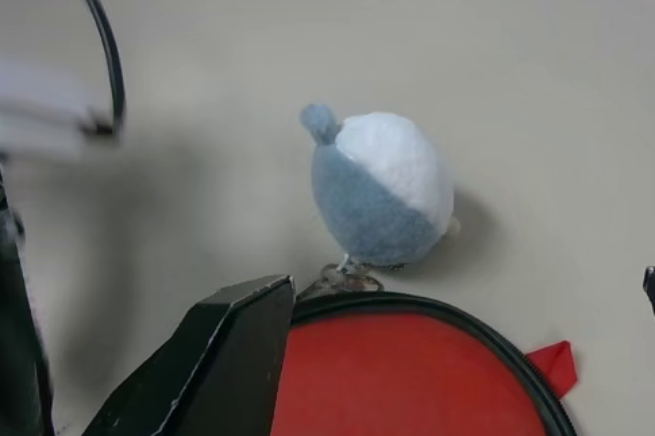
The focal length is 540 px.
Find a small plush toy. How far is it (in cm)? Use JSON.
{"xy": [382, 185], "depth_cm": 25.0}
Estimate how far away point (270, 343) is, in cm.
9.0
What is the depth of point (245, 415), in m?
0.08
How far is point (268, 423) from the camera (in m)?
0.09
